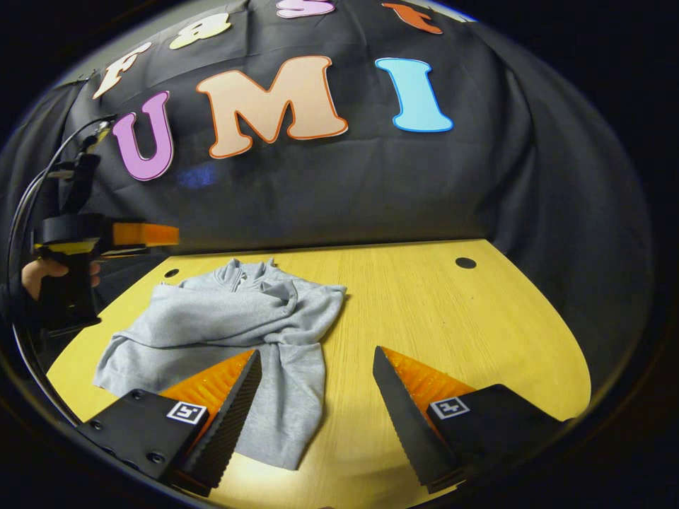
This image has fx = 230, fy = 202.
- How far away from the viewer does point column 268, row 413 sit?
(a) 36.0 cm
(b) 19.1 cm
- b
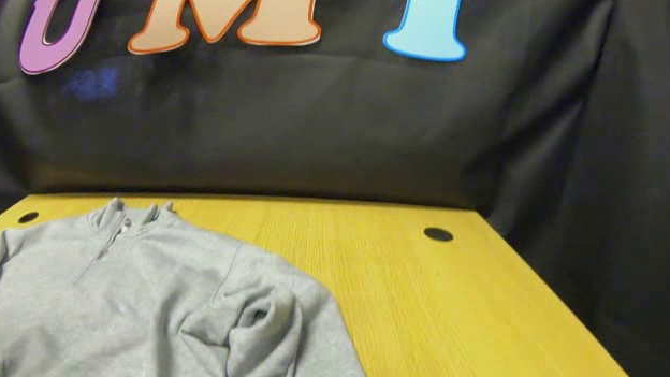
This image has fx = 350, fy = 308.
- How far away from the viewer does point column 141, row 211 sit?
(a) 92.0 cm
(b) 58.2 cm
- b
